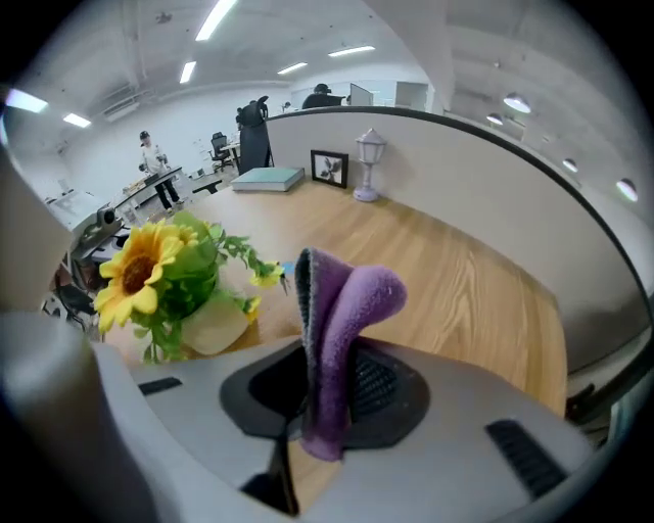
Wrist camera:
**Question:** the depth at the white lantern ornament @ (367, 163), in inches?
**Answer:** 14.3 in

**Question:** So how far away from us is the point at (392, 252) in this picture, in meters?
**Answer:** 0.282 m

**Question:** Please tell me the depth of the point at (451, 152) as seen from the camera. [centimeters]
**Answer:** 25.6 cm

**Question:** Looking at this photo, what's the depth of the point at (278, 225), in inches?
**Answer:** 13.6 in

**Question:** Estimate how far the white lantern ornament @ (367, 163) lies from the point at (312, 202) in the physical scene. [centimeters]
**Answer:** 18.4 cm

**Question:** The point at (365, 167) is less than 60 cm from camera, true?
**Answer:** yep

